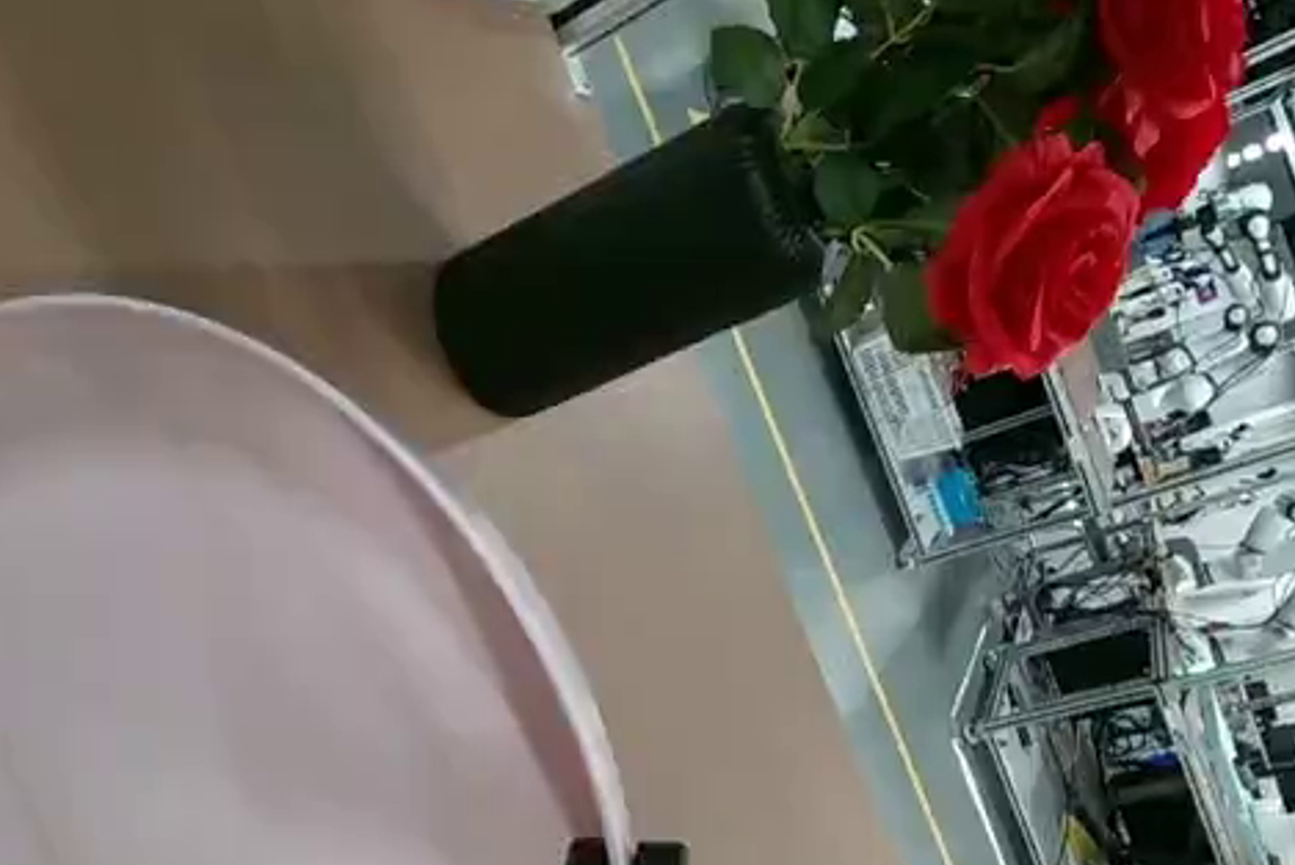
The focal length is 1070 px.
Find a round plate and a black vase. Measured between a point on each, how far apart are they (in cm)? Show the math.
Round plate: pixel (202, 728), depth ≈ 18.6 cm
Black vase: pixel (694, 241), depth ≈ 49.5 cm
Offset in the image plane ≈ 18.4 cm
Depth offset = 49.5 − 18.6 = 30.9 cm
Total distance = √(offset in the image plane² + depth offset²) = √(18.4² + 30.9²) = 36.0 cm
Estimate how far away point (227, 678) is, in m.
0.18
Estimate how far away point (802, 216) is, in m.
0.49
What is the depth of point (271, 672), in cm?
18.0
